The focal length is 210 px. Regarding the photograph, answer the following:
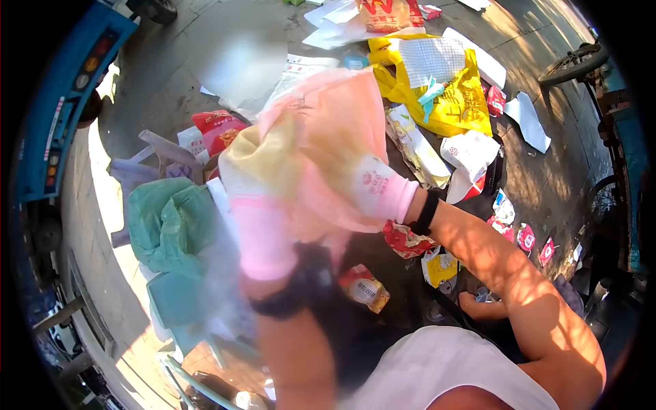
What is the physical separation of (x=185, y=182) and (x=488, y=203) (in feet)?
2.981

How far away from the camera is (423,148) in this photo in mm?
518

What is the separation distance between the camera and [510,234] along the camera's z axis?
0.554 m

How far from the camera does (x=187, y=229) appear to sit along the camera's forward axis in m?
0.408

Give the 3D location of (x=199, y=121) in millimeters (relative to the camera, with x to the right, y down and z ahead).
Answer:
(-363, -257, 431)

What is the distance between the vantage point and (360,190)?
29.7 cm

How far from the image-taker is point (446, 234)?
0.931 feet

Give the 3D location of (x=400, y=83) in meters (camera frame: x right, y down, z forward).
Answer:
(0.175, -0.357, 0.458)

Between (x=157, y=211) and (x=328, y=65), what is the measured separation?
0.604 meters

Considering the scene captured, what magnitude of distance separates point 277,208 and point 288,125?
8.0 cm

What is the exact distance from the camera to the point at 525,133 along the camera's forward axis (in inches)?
19.61

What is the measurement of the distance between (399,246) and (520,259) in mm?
368

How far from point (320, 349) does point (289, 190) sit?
198mm

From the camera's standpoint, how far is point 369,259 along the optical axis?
0.630 meters

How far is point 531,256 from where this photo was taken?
57.6cm

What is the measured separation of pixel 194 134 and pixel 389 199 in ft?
2.276

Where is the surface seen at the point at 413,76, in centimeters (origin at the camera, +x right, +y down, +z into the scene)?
(21.1, -38.3, 44.6)

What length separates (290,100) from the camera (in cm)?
17.6
